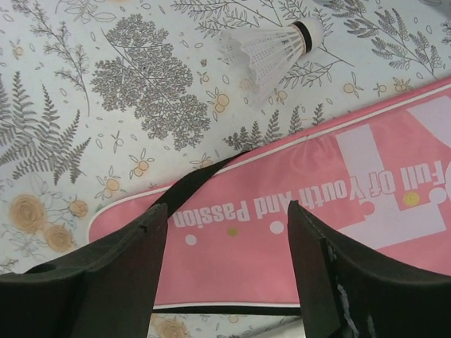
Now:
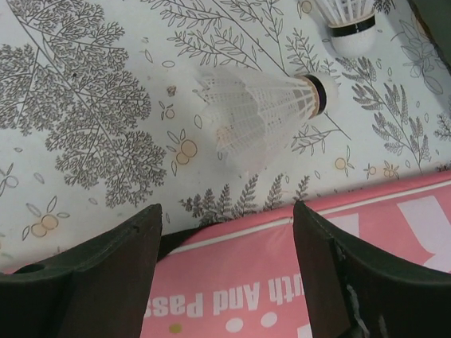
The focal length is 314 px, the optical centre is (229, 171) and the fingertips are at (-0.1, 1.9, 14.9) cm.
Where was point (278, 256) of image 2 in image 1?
[304, 169]
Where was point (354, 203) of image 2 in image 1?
[364, 115]
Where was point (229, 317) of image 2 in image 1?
[270, 220]
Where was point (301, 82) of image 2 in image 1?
[291, 30]
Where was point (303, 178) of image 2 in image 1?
[317, 106]
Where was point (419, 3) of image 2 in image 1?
out of view
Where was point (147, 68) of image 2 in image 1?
[185, 52]
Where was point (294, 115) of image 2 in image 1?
[283, 59]
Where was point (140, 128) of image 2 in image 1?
[188, 92]
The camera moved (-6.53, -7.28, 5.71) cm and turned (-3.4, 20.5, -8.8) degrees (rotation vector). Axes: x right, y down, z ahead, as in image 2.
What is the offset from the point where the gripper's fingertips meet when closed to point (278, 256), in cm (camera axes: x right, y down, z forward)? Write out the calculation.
Match in image 1: (304, 169)
Lens distortion: small
With the camera's turn undone = (304, 169) rotated by (3.4, -20.5, 8.8) degrees = (191, 153)
Shift in y = 153 - 256 = -103 px
Pixels from centre = 153 - 171 = -18 px
Depth = (focal length * move down - pixels from centre * move ahead) / shift = (314 * (-7.28) - (-18) * 5.71) / (-103) = (-2285.92 - (-102.78)) / (-103) = -2183.14 / (-103) = 21.2 cm
Right of the camera = (x - centre x) * depth / focal length = (278 - 229) * 21.2 / 314 = 3.3 cm
Down from the camera = (y - centre y) * depth / focal length = (256 - 171) * 21.2 / 314 = 5.7 cm
From the fingertips = (right, down, depth) - fingertips = (3.3, 5.7, 21.2) - (-0.1, 1.9, 14.9) = (3.4, 3.8, 6.3) cm
Between the fingers? no
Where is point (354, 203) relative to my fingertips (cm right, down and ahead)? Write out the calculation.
Match in image 1: (364, 115)
Lens distortion: small
With the camera's turn undone = (364, 115) rotated by (3.4, -20.5, 8.8) degrees = (253, 113)
Shift in x = 253 - 354 = -101 px
Pixels from centre = 253 - 229 = 24 px
Depth = (focal length * move right - pixels from centre * move ahead) / shift = (314 * (-6.53) - 24 * 5.71) / (-101) = (-2050.42 - 137.04) / (-101) = -2187.46 / (-101) = 21.7 cm
Right of the camera = (x - centre x) * depth / focal length = (354 - 229) * 21.7 / 314 = 8.6 cm
Down from the camera = (y - centre y) * depth / focal length = (203 - 171) * 21.7 / 314 = 2.2 cm
From the fingertips = (right, down, depth) - fingertips = (8.6, 2.2, 21.7) - (-0.1, 1.9, 14.9) = (8.7, 0.3, 6.8) cm
Between the fingers? no
